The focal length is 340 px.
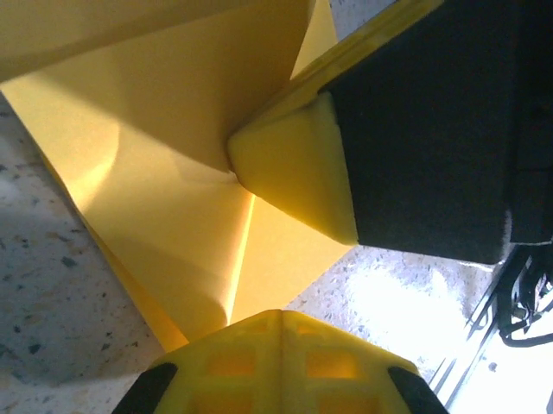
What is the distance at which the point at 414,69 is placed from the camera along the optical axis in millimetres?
56

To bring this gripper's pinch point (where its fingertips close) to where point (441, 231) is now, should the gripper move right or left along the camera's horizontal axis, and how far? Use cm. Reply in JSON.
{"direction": "right", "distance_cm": 3.4}

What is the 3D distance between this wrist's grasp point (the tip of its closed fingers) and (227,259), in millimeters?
25

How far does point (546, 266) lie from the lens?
306 mm

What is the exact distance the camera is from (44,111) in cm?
6.6

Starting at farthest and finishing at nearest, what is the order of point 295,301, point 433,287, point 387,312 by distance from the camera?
point 433,287 > point 387,312 > point 295,301

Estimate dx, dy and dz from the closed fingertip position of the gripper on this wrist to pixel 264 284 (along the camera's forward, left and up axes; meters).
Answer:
(0.018, 0.005, 0.009)

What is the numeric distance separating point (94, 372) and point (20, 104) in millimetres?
62

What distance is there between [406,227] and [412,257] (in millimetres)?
113

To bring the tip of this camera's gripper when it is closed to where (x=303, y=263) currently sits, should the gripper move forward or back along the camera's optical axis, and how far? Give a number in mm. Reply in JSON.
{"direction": "forward", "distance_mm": 28}

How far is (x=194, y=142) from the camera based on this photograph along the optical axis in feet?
0.284

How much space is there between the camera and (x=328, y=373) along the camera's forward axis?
2.87 inches

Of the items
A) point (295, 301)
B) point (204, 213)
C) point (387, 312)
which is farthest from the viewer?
point (387, 312)

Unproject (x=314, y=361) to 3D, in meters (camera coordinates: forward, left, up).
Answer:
(0.072, -0.008, -0.033)

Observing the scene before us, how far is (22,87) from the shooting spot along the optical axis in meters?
0.063

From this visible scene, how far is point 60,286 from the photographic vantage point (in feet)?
0.238

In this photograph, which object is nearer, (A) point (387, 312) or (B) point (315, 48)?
(B) point (315, 48)

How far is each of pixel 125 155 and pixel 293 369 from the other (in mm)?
58

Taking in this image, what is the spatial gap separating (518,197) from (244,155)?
63 millimetres

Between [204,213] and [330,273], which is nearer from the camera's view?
[204,213]

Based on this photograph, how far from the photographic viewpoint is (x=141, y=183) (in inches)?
3.07

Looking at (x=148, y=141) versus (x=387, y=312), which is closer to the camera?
(x=148, y=141)

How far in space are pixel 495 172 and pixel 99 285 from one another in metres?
0.087

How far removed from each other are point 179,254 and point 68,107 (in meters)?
0.041

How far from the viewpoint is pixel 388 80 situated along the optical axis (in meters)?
0.057

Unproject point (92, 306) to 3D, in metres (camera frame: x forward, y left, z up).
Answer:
(0.077, 0.043, -0.023)

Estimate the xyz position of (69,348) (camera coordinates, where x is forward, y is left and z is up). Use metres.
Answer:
(0.075, 0.047, -0.032)
